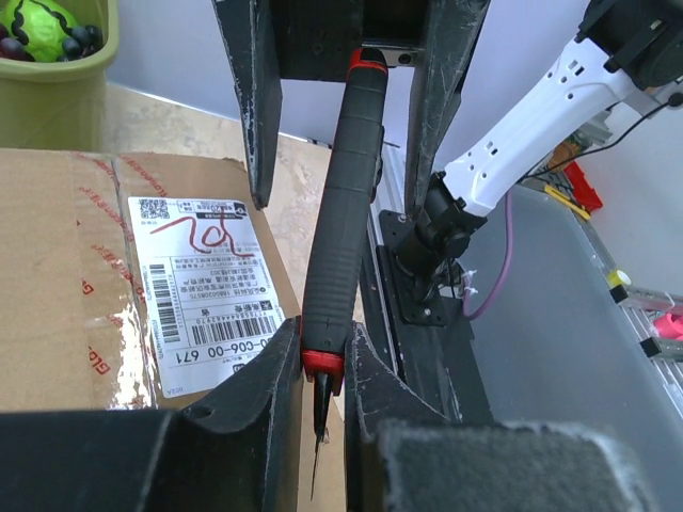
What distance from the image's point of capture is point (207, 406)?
0.243ft

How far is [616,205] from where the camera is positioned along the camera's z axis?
2464 millimetres

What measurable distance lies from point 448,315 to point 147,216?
0.434 m

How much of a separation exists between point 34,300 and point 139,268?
4.9cm

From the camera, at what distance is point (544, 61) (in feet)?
2.264

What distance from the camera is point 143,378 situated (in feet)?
0.641

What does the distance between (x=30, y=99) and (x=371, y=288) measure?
0.409 meters

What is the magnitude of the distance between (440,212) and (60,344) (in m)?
0.407

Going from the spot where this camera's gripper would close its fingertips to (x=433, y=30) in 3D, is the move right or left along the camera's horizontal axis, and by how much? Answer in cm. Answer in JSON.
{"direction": "right", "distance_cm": 3.8}

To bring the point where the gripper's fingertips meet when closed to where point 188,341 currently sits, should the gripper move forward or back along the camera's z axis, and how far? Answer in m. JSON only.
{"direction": "forward", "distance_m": 0.068}

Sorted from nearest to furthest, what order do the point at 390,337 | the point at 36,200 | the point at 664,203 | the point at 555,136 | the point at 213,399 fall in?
1. the point at 213,399
2. the point at 36,200
3. the point at 555,136
4. the point at 390,337
5. the point at 664,203

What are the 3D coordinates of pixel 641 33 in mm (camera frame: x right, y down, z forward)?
(251, -193, 352)

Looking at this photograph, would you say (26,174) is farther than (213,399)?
Yes

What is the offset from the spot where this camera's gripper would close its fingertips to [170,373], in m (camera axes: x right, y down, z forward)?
(-0.079, 0.032, 0.054)

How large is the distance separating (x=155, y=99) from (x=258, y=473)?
668 mm

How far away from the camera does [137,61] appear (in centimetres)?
61.5

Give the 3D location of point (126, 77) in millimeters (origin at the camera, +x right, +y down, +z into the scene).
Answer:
(-337, -276, 625)

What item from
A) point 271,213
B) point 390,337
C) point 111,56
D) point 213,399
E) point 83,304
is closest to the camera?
point 213,399

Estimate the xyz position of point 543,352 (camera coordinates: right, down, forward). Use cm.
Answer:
(29.2, 13.9, 61.8)

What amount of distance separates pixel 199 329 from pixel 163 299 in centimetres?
2.5

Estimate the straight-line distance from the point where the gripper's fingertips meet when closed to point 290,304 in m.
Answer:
0.118

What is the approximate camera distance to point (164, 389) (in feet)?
0.646

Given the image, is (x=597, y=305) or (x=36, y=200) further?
(x=597, y=305)

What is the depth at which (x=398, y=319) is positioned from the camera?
54.0 centimetres

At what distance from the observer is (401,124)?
771mm

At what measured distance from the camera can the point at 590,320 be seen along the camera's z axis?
0.723 meters

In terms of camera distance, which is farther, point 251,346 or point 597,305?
point 597,305
